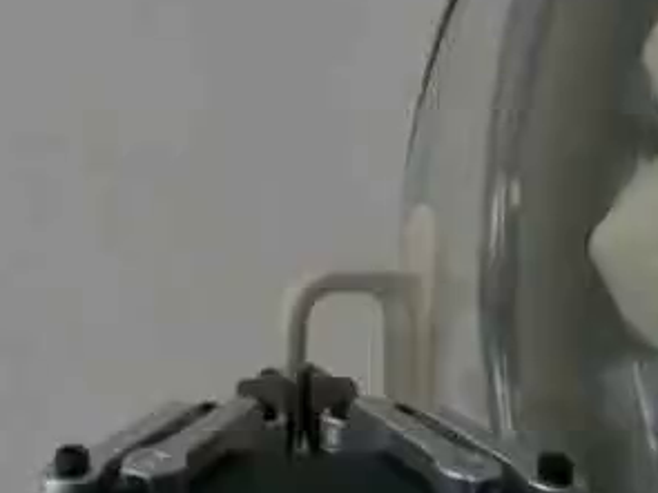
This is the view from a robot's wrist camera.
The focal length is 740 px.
By my estimate, the surface at 297,491 is 0.13 m from the camera.
Out of the surface at 581,297 and the surface at 43,85, the one further from the camera is the surface at 43,85.
The estimated distance from the surface at 297,491 to the surface at 197,346 is 0.40 m.
The estimated depth of the surface at 97,485 from the camera is 0.12 m.
From the lens, the surface at 253,320 is about 0.52 m away.
From where the picture was taken, the surface at 197,346 is about 0.52 m away.
